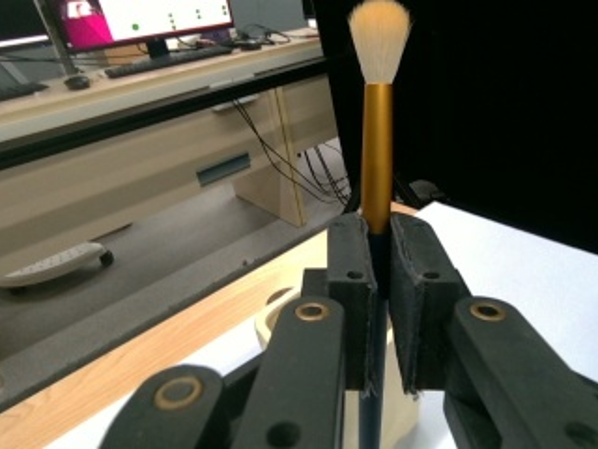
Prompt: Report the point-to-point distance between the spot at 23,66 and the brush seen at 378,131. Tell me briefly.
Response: About 202.1 centimetres, straight-line.

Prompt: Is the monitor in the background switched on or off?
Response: Switched on

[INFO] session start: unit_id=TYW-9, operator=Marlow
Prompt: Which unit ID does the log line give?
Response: TYW-9

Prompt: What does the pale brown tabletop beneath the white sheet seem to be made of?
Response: It seems to be made of wood or a wood-look material.

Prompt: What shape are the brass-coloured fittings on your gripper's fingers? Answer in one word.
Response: Round

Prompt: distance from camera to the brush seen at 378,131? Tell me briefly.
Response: 9.8 centimetres or so.

